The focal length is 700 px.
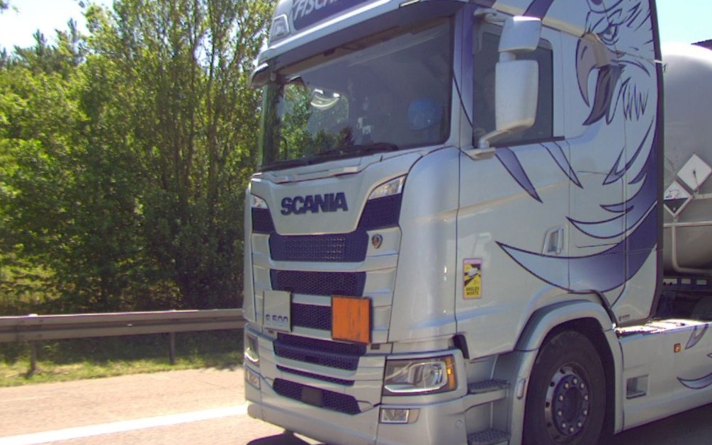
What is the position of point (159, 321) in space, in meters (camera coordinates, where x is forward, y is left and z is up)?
(10.10, 2.83, -1.38)

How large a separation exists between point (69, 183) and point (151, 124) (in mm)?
1927

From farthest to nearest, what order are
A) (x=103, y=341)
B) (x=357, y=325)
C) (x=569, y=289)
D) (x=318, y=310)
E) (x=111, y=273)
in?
1. (x=111, y=273)
2. (x=103, y=341)
3. (x=318, y=310)
4. (x=357, y=325)
5. (x=569, y=289)

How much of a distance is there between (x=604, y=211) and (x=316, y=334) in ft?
8.07

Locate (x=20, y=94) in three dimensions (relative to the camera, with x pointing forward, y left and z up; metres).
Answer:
(13.77, 6.45, 2.35)

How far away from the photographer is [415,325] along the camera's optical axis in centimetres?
483

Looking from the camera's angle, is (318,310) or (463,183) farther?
(318,310)

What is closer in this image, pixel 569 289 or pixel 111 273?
pixel 569 289

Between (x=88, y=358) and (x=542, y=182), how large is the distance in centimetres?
765

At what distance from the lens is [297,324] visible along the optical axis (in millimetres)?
6056

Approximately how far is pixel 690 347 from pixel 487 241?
2655mm

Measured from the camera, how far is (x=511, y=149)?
464 cm

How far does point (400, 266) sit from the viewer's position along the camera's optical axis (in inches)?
196

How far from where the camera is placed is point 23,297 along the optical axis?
1377 cm

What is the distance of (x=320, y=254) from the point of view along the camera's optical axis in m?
5.73

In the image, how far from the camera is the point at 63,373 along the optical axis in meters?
8.75

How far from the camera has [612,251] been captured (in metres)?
5.32

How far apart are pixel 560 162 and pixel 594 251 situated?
0.76 meters

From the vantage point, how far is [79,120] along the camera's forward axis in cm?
1338

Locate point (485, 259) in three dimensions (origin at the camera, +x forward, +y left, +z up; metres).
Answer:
(4.49, -0.83, -0.23)

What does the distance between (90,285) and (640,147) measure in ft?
36.5

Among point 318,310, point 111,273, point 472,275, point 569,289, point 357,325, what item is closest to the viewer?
point 472,275

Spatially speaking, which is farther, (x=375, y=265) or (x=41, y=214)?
(x=41, y=214)
